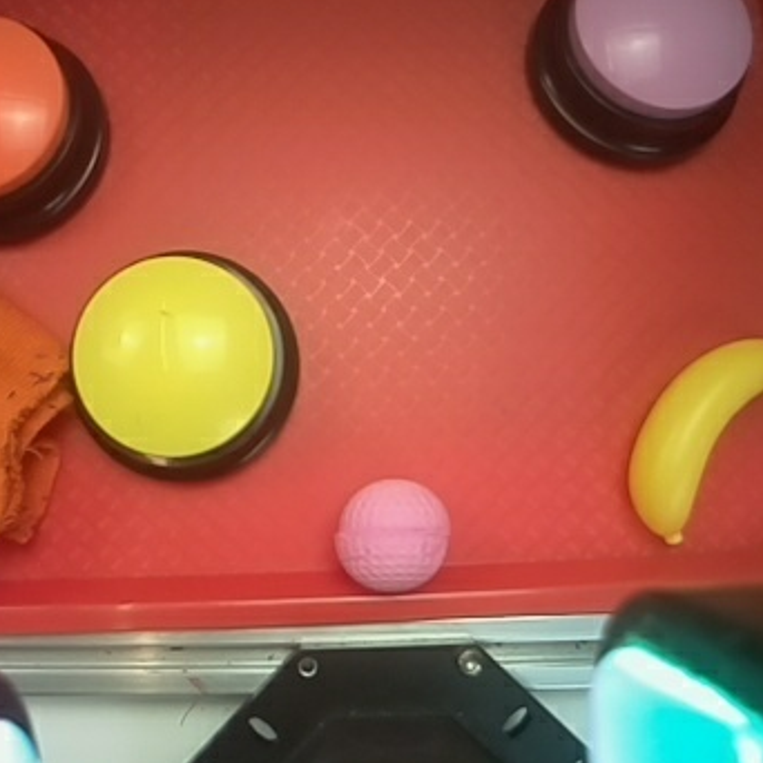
If the left arm grips the small pink knitted ball at 396,538 across its width and the right arm grips the yellow-topped button at 179,364 the same way, which arm's gripper is open wider, right arm or left arm?
right arm
If this photo were printed mirror-reversed across a two-page spread, which page would the pink button at 657,36 be on, left or right?
left
Would a gripper nudging the pink button at 657,36 straight to the image's closest side edge push it right or left?
right
A box must be placed so both the small pink knitted ball at 396,538 and the yellow-topped button at 179,364 are to its left in the image. Which one should it sit just beside, the small pink knitted ball at 396,538 or the yellow-topped button at 179,364?
the small pink knitted ball
If the camera turned away from the yellow-topped button at 179,364 by mistake, from which edge of the view would the yellow-topped button at 179,364 leave, left or right?
left
